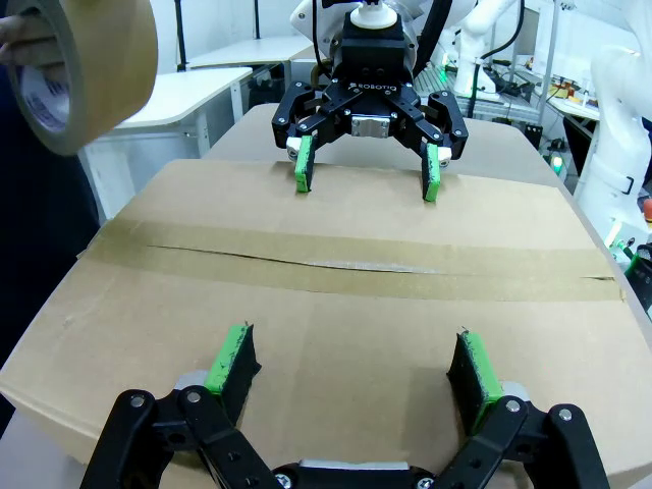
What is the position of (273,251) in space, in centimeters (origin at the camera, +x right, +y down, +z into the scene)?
(-2.8, 0.1, 19.8)

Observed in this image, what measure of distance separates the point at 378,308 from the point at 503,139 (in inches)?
23.62

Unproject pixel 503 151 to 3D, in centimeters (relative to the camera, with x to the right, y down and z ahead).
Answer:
(30.5, -16.9, 56.9)

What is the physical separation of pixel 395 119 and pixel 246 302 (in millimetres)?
219

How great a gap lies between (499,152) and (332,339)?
0.55m

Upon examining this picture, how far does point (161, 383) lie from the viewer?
0.13 metres

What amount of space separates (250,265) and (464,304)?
10.9cm

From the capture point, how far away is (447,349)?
0.470ft

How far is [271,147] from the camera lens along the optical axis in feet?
1.94

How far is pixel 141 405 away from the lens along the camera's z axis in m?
0.09

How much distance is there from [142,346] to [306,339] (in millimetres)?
73

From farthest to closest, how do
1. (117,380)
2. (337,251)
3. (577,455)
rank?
(337,251) > (117,380) > (577,455)

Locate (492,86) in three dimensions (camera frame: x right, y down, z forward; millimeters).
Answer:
(711, -699, 1361)

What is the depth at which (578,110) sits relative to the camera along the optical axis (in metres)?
1.31

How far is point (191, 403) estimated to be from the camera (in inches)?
3.67

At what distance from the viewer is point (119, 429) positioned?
78 mm

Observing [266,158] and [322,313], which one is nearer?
[322,313]

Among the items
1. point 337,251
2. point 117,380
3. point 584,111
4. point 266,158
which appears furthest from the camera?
point 584,111

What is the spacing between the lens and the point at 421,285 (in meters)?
0.17

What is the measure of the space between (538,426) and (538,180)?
0.50 metres

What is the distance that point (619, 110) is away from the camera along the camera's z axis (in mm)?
441

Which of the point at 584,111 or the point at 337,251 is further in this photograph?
the point at 584,111
